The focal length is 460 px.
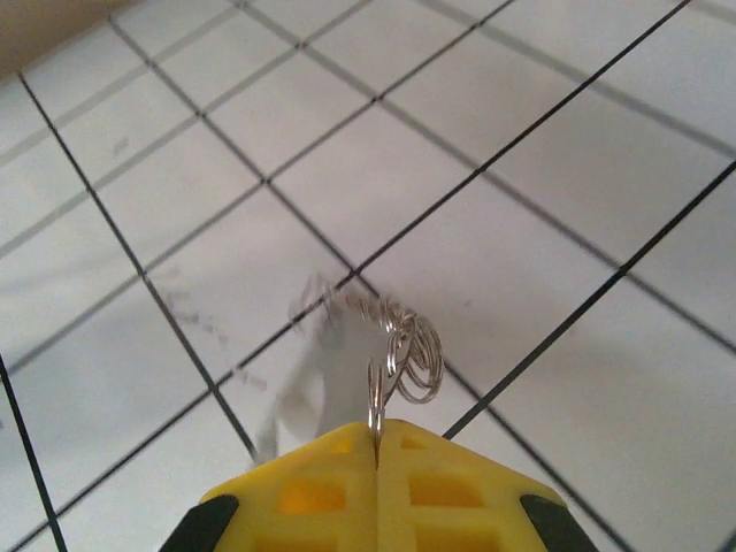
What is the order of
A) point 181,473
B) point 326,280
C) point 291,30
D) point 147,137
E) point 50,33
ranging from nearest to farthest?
point 181,473 → point 326,280 → point 147,137 → point 291,30 → point 50,33

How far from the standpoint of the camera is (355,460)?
0.074m

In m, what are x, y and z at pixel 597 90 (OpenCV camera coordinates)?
(0.149, -0.123, 0.291)

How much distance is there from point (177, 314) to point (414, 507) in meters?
0.243

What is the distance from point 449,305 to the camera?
0.794 ft

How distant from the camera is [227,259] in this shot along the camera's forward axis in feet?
0.934

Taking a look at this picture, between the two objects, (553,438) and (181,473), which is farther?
(181,473)

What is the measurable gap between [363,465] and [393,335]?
0.551ft

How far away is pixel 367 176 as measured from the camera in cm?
29.4

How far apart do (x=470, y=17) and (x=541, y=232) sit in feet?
0.663

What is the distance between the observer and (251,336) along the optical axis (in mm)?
256

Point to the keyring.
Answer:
[405,355]

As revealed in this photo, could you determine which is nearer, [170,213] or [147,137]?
[170,213]

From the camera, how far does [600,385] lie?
20.9 cm

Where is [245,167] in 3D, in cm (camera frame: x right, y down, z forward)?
(-8.6, -8.0, 31.9)

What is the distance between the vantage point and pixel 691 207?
0.242m

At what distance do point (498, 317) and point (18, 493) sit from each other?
0.269 m

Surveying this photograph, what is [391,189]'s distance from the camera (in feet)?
0.937

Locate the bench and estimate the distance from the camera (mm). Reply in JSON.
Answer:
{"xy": [552, 173], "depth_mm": 269}
